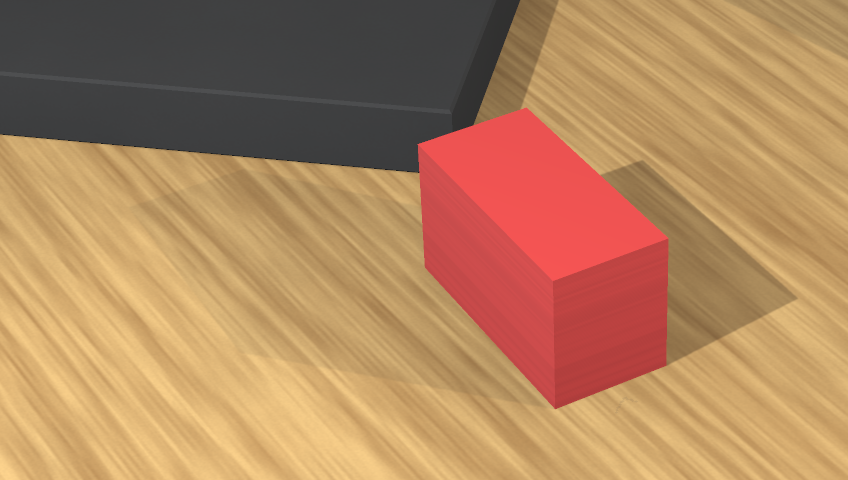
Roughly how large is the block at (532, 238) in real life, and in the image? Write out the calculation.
Physical span ≈ 7.5 cm
Endpoints: (439, 137), (653, 369)
Span in pixels = √((653 − 439)² + (369 − 137)²) = 316 px
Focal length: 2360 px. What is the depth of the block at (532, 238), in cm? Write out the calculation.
Depth = focal length × physical span / span in pixels = 2360 × 7.5 / 316 = 56.0 cm
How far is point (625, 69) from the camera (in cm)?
65.4
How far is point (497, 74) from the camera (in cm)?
65.5
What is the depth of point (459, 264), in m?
0.56
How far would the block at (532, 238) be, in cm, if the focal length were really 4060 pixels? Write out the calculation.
Depth = focal length × physical span / span in pixels = 4060 × 7.5 / 316 = 96.4 cm
